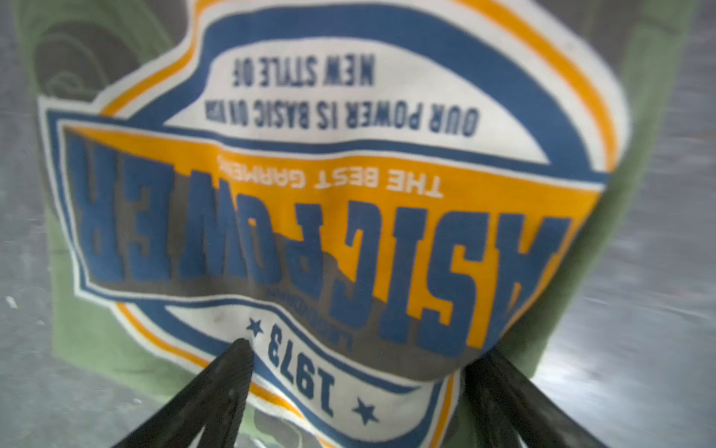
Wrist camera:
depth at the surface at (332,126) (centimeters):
7.5
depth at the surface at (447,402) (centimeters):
8.1
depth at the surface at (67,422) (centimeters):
20.3
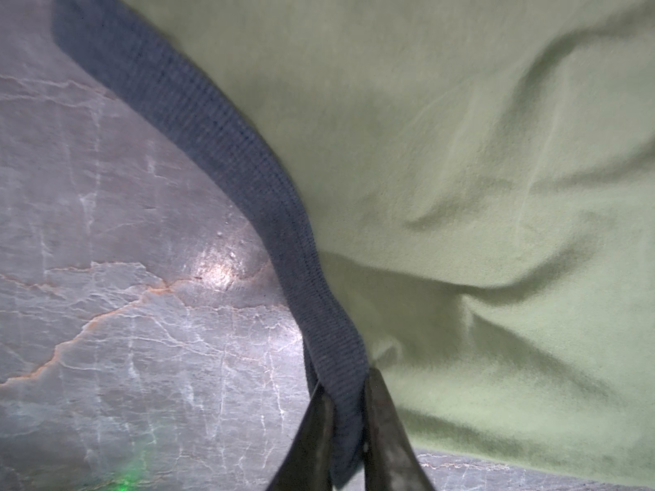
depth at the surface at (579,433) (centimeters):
15.5
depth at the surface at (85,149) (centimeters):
10.7
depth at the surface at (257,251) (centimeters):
12.2
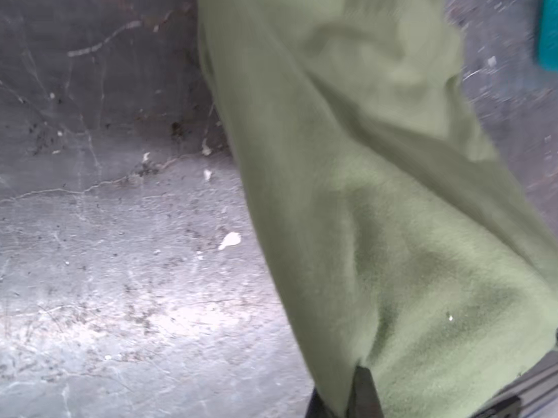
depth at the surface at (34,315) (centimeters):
17.6
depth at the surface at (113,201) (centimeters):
18.1
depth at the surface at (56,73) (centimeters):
16.3
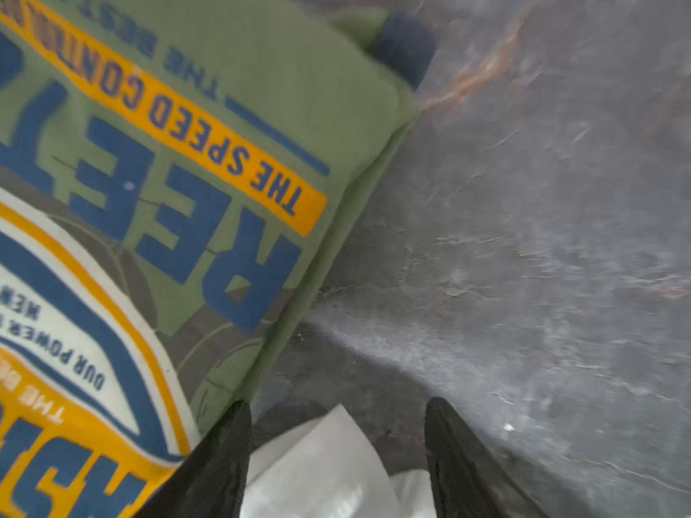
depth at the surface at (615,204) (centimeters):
12.2
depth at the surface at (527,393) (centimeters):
12.6
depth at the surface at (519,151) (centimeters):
11.9
